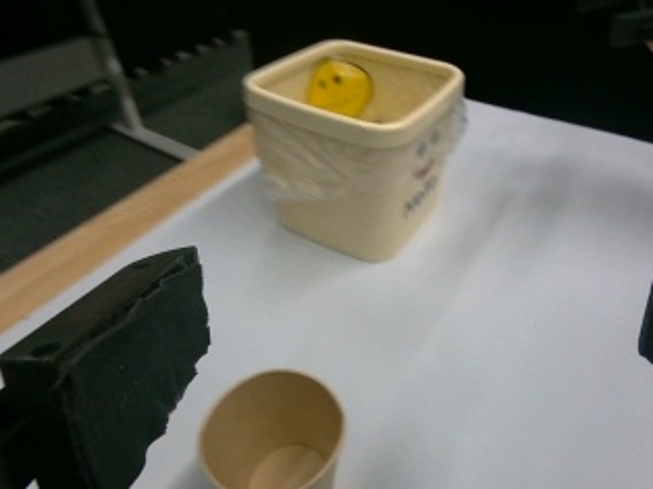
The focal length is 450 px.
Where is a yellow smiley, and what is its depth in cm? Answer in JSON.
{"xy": [340, 92], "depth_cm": 48.4}
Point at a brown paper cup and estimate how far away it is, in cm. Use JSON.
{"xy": [271, 435], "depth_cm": 29.4}
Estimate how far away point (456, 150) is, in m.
0.601
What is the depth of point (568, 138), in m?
0.632
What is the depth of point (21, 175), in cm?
168.3
